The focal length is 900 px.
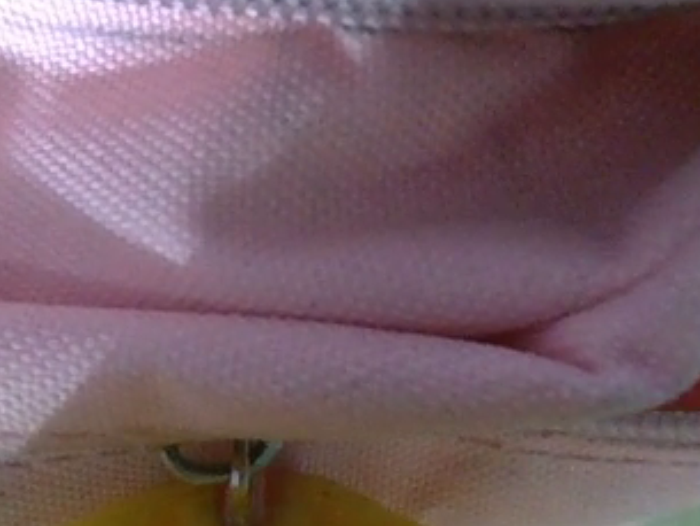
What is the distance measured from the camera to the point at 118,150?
0.070 metres

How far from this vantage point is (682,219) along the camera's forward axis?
3.11 inches

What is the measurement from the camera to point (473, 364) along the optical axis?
75mm

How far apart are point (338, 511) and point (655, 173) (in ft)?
0.135

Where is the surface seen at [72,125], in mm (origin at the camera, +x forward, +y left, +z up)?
(70, 22, 11)

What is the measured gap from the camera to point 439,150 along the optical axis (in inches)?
2.98

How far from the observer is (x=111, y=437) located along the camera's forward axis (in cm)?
7.7

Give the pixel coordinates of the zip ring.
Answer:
(230, 460)

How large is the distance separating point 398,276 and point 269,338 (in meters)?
0.012

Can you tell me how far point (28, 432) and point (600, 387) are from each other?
4.7cm

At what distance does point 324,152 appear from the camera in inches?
2.86

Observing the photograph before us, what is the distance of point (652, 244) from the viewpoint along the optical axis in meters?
0.080

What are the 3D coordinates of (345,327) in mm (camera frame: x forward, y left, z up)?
(77, 1, -5)

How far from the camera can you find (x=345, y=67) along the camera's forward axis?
70 mm

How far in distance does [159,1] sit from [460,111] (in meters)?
0.026
